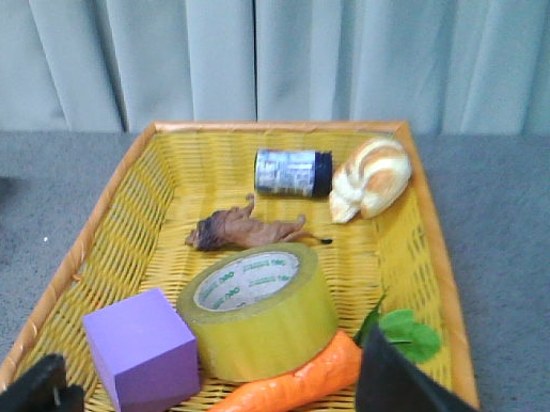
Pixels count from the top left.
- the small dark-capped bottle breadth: 4.8 centimetres.
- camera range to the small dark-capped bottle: 55.5 centimetres.
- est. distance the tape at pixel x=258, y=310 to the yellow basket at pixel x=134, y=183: 24.3 centimetres.
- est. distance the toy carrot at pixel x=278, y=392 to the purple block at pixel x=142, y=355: 9.1 centimetres.
